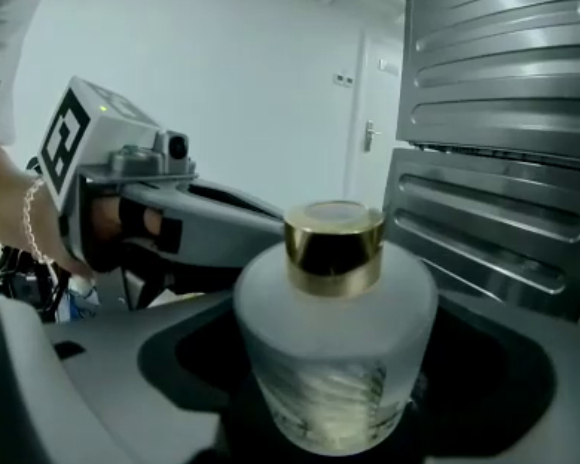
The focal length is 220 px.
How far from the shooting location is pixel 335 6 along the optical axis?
1.423 metres

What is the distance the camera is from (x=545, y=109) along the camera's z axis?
175 mm

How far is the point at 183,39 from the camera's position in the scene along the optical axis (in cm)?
127.7

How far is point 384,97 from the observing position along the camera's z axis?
1943 millimetres

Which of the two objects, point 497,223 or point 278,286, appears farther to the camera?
point 497,223

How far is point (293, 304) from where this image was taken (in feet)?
0.220

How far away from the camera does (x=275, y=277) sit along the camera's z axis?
78 millimetres

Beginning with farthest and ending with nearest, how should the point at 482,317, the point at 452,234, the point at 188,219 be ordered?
the point at 452,234 → the point at 188,219 → the point at 482,317

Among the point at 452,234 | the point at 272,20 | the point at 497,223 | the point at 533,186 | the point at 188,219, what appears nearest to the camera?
the point at 188,219

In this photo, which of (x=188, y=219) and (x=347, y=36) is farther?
(x=347, y=36)

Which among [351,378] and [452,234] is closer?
[351,378]

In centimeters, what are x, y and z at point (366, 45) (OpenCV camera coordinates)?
(69.6, -185.1, 166.0)

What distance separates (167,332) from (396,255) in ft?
0.257

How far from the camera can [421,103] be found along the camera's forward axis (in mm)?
406

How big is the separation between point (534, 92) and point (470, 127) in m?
0.138

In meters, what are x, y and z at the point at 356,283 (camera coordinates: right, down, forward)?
(0.018, 0.015, 0.063)

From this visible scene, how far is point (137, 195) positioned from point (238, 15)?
6.756 feet

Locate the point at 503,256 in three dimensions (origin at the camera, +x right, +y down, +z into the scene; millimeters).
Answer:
(376, 66, 300)

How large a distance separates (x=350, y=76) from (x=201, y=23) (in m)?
1.396

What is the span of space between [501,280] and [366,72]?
2.270 meters

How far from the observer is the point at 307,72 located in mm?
1639

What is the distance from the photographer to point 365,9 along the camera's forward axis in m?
1.486

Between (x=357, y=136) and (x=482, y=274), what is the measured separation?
6.583ft
